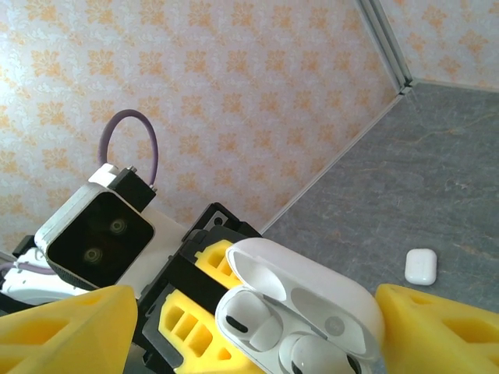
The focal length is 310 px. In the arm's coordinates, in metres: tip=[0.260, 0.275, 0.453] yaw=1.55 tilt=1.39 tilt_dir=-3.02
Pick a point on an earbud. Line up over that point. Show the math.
Earbud: pixel (304, 354)
Going straight down, the gripper lands at: (280, 318)
Offset right in the image ≈ 0.003 m
Offset up in the image ≈ -0.010 m
Image right, in the arm's axes = (cos(yaw), sin(yaw)) = (cos(1.55), sin(1.55)) = (0.021, 1.000)
Image up, in the arm's axes = (-sin(yaw), cos(yaw)) = (-1.000, 0.021)
Move = offset right · image right + offset up · image up = 0.003 · (0.021, 1.000) + (-0.010) · (-1.000, 0.021) = (0.010, 0.003) m
New position = tip + move = (0.260, 0.275) + (0.010, 0.003) = (0.270, 0.278) m
Distance to move = √(0.010² + 0.003²) = 0.010 m
Lined up to begin with (within 0.02 m)? 0.010 < 0.02, so yes
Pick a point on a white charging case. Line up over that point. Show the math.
White charging case: pixel (314, 300)
Going straight down, the gripper lands at: (280, 318)
Offset right in the image ≈ 0.016 m
Offset up in the image ≈ -0.003 m
Image right, in the arm's axes = (cos(yaw), sin(yaw)) = (cos(1.55), sin(1.55)) = (0.021, 1.000)
Image up, in the arm's axes = (-sin(yaw), cos(yaw)) = (-1.000, 0.021)
Move = offset right · image right + offset up · image up = 0.016 · (0.021, 1.000) + (-0.003) · (-1.000, 0.021) = (0.003, 0.016) m
New position = tip + move = (0.260, 0.275) + (0.003, 0.016) = (0.263, 0.291) m
Distance to move = √(0.003² + 0.016²) = 0.016 m
Lined up to begin with (within 0.02 m)? 0.016 < 0.02, so yes
